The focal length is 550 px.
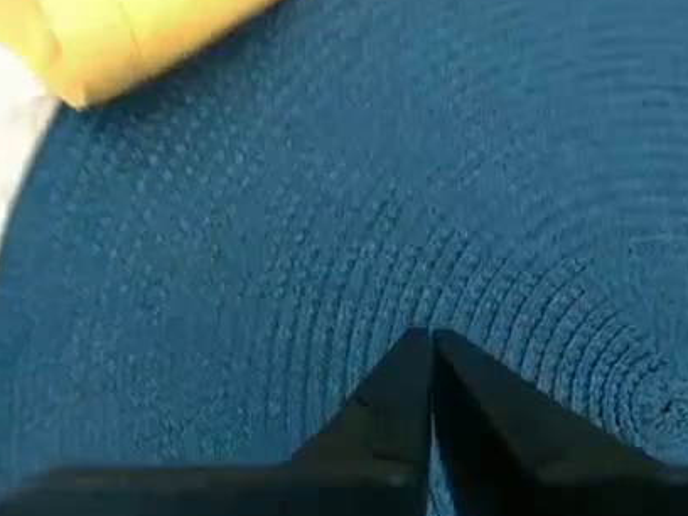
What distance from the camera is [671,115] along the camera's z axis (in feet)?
0.495

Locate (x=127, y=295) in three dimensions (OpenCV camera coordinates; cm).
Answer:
(-5.6, 1.0, 14.4)

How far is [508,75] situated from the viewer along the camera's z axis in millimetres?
151

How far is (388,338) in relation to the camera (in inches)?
5.71

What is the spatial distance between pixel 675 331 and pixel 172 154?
0.147 meters

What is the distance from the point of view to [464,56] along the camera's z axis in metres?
0.151

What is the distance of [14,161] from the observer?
0.478 feet

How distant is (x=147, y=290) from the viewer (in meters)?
0.144

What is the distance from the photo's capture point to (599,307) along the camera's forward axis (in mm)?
147

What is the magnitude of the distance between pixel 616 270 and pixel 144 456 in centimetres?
13.6

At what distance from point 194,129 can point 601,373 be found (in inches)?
5.09

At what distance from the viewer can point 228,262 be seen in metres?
0.145

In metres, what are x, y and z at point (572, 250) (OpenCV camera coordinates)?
(0.064, -0.002, 0.147)

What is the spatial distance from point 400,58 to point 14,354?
0.422 feet
